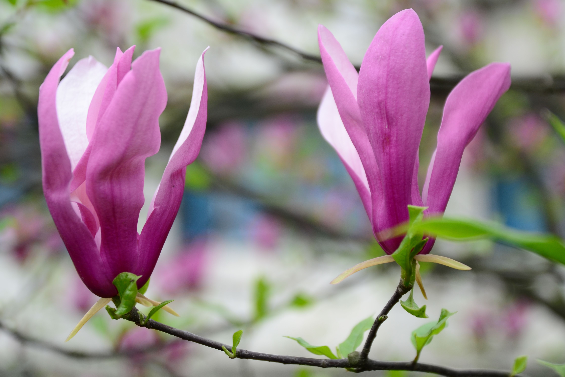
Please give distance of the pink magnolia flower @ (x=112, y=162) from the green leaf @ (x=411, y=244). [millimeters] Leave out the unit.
107

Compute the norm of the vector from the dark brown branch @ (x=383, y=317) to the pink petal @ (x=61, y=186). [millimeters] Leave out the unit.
124

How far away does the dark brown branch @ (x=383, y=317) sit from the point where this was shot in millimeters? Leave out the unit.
235

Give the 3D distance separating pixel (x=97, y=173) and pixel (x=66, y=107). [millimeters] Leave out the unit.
44

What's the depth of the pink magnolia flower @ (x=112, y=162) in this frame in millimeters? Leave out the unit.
217

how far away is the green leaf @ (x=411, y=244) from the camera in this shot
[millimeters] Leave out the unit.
222

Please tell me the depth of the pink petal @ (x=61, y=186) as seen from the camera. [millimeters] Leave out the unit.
217

